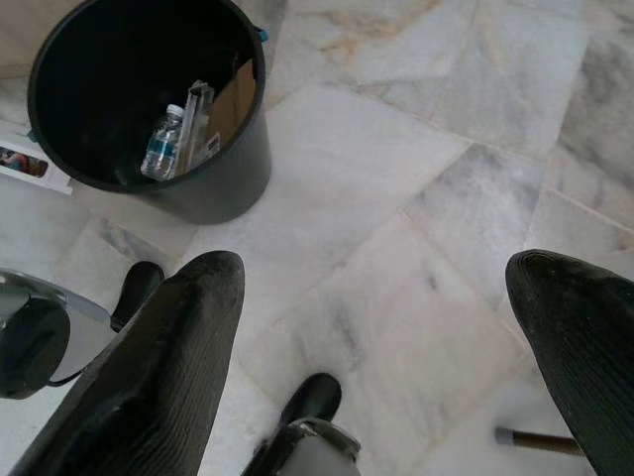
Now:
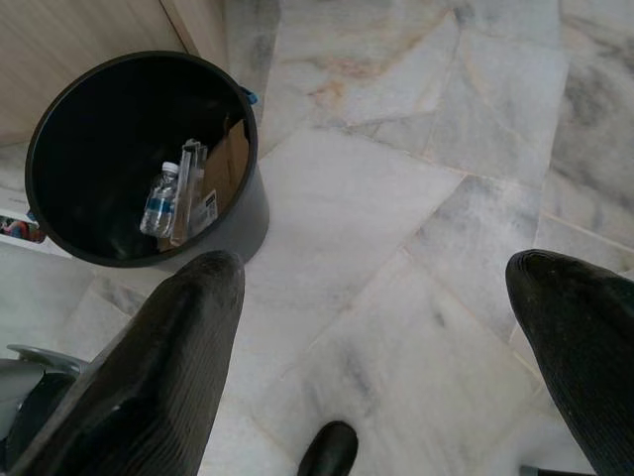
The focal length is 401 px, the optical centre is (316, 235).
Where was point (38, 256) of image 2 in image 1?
[37, 191]
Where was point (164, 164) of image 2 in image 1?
[169, 106]
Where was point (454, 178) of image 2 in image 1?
[460, 144]
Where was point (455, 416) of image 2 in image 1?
[438, 377]
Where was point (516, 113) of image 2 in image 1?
[529, 85]
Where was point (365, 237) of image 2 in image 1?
[365, 197]
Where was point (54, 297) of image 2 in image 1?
[52, 232]
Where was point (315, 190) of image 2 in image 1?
[319, 147]
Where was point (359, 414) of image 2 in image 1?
[344, 367]
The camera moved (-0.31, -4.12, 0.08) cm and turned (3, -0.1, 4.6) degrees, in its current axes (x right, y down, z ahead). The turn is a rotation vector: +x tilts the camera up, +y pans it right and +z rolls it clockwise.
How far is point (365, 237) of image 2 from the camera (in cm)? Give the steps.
In image 1: (365, 197)
Lens distortion: small
With the camera's turn undone = (365, 197) rotated by (-3, 0.1, -4.6) degrees = (363, 214)
Disparity in y = 214 - 237 = -23 px
Pixels from centre = 214 - 235 = -21 px
Depth = (focal length * move down - pixels from centre * move ahead) / disparity = (401 * (-4.12) - (-21) * 0.08) / (-23) = (-1652.12 - (-1.68)) / (-23) = -1650.44 / (-23) = 71.8 cm
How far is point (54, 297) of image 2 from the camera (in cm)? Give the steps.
In image 1: (52, 232)
Lens distortion: small
With the camera's turn undone = (52, 232) rotated by (-3, 0.1, -4.6) degrees = (54, 274)
Disparity in y = 274 - 297 = -23 px
Pixels from centre = 274 - 235 = 39 px
Depth = (focal length * move down - pixels from centre * move ahead) / disparity = (401 * (-4.12) - 39 * 0.08) / (-23) = (-1652.12 - 3.12) / (-23) = -1655.24 / (-23) = 72.0 cm
